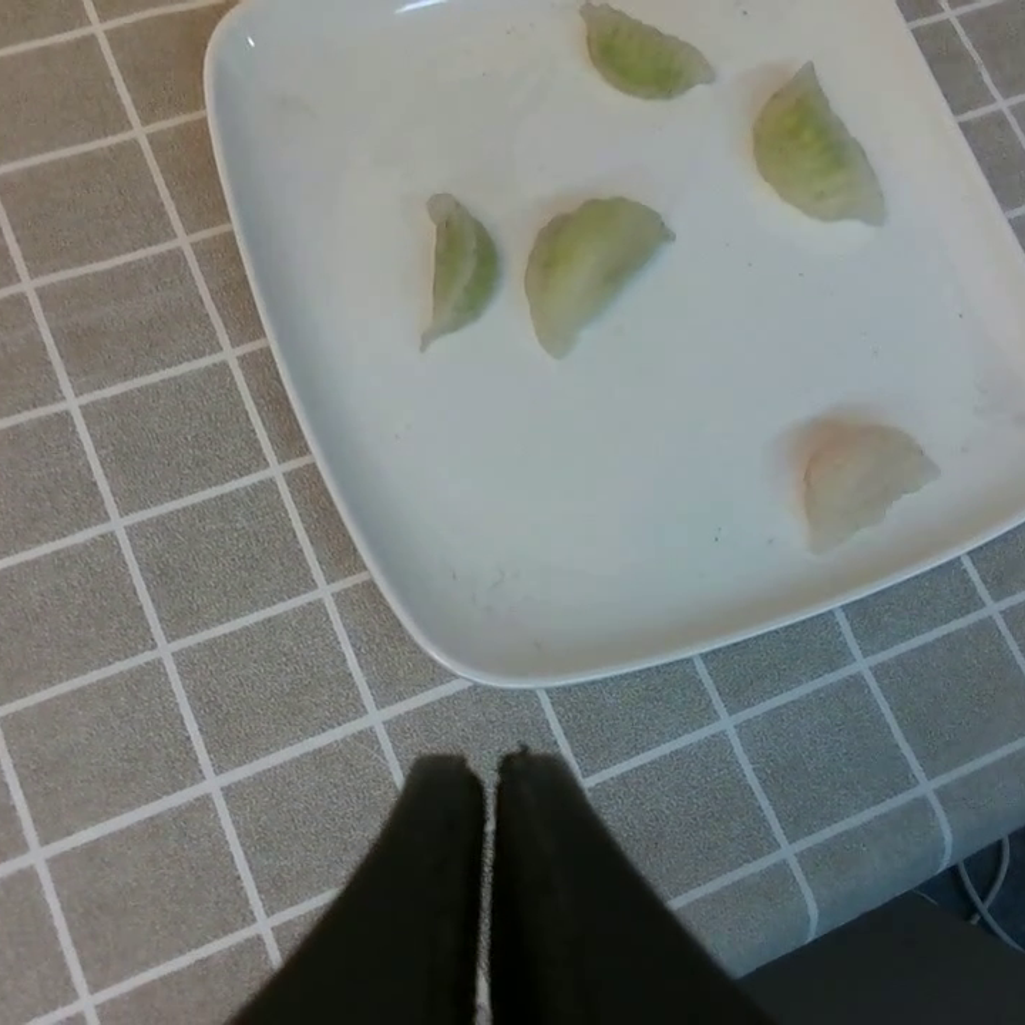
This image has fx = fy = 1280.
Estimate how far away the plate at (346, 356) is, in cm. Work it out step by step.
Physical span ≈ 23.5 cm
Opposite edges: (290, 394), (968, 147)
Apparent span = sqrt((968 - 290)^2 + (394 - 147)^2) = 722 px
Distance from the camera = focal length * physical span / apparent span = 1280 * 23.5 / 722 = 41.7 cm
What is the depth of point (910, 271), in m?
0.420
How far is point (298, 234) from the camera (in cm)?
39.7
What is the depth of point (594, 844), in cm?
9.5
